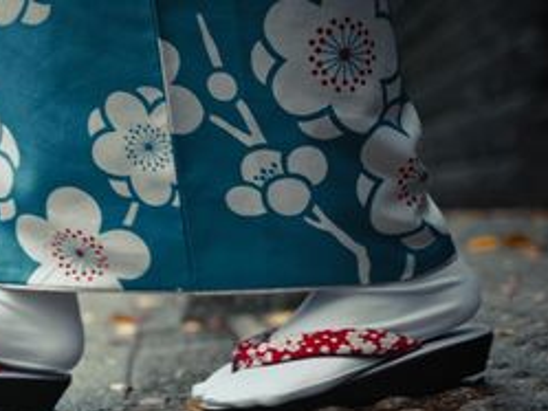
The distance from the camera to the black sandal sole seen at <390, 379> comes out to 47.0 inches.
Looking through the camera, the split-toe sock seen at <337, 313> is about 47.3 inches away.
